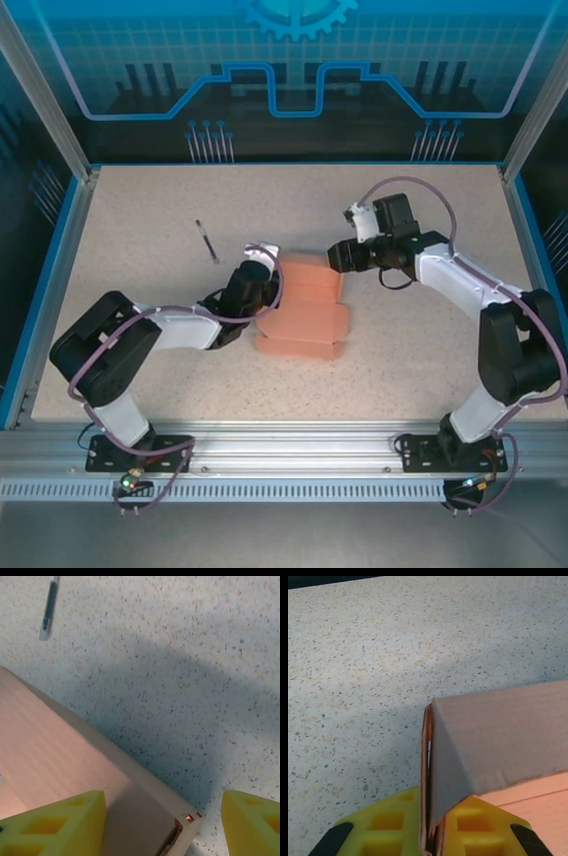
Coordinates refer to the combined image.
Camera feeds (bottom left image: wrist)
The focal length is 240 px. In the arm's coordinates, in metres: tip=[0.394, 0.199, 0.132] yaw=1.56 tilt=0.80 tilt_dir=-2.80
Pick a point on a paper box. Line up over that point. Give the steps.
Paper box: at (57, 748)
Spot straight below the gripper: (164, 801)
Gap right in the picture ~ -0.052 m
Gap up in the picture ~ 0.023 m
Picture right, in the arm's axes = (cos(yaw), sin(yaw)) = (cos(1.56), sin(1.56)) = (0.011, 1.000)
Picture up, in the arm's axes = (-sin(yaw), cos(yaw)) = (-1.000, 0.011)
Move = gap right * picture right + gap up * picture up = -0.052 * (0.011, 1.000) + 0.023 * (-1.000, 0.011) = (-0.024, -0.052) m
Target = tip + move = (0.394, 0.199) + (-0.024, -0.052) = (0.370, 0.147) m
Length of the move = sqrt((-0.024)**2 + (-0.052)**2) = 0.057 m
Lined up already (within 0.02 m)? 0.057 >= 0.02, so no
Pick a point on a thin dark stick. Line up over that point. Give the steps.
Thin dark stick: at (49, 605)
Spot straight below the gripper: (164, 801)
Gap right in the picture ~ -0.205 m
Gap up in the picture ~ 0.249 m
Picture right, in the arm's axes = (cos(yaw), sin(yaw)) = (cos(1.56), sin(1.56)) = (0.011, 1.000)
Picture up, in the arm's axes = (-sin(yaw), cos(yaw)) = (-1.000, 0.011)
Move = gap right * picture right + gap up * picture up = -0.205 * (0.011, 1.000) + 0.249 * (-1.000, 0.011) = (-0.251, -0.202) m
Target = tip + move = (0.394, 0.199) + (-0.251, -0.202) = (0.143, -0.003) m
Length of the move = sqrt((-0.251)**2 + (-0.202)**2) = 0.322 m
Lined up already (within 0.02 m)? 0.322 >= 0.02, so no
